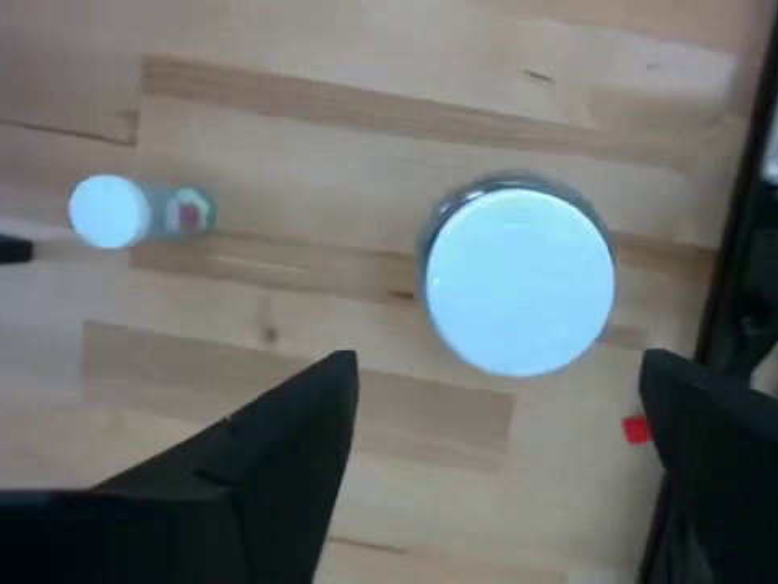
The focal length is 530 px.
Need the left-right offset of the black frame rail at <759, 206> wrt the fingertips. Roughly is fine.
right: 5 in
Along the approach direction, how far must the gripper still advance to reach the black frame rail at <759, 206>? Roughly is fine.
5 in
